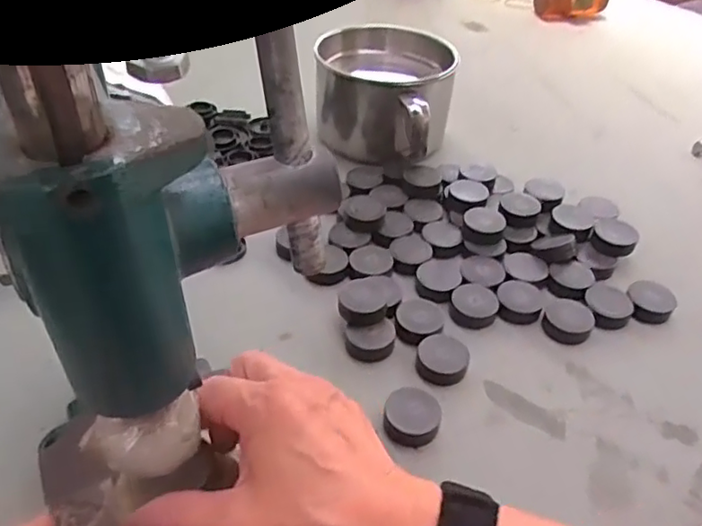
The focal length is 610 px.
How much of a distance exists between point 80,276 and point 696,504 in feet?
1.102

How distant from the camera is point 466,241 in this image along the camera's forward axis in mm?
481

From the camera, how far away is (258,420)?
23.9 centimetres

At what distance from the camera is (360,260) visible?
17.87 inches

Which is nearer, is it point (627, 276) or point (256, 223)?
point (256, 223)

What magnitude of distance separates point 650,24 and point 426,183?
23.38 inches

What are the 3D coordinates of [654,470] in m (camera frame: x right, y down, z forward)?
(0.174, 0.119, 0.347)

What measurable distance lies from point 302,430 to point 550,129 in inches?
20.43

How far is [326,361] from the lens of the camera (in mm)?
396

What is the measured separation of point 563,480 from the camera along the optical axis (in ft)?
1.112

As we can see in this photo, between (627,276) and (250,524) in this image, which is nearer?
(250,524)

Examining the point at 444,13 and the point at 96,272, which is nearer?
the point at 96,272

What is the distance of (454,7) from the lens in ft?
3.127

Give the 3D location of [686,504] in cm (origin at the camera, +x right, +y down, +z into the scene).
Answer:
(18.4, 13.3, 33.3)

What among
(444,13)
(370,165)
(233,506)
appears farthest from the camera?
(444,13)

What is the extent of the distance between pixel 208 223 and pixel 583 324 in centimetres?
30.2

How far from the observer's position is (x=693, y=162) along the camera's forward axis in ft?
2.023

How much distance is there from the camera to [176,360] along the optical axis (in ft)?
0.715

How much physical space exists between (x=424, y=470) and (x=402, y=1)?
32.17 inches

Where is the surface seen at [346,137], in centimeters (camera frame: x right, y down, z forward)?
(-0.4, -12.2, 58.9)

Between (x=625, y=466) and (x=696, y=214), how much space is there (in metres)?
0.307

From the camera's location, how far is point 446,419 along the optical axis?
365 millimetres

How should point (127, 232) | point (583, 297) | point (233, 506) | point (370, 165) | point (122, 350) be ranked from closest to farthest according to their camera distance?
point (127, 232) < point (122, 350) < point (233, 506) < point (583, 297) < point (370, 165)
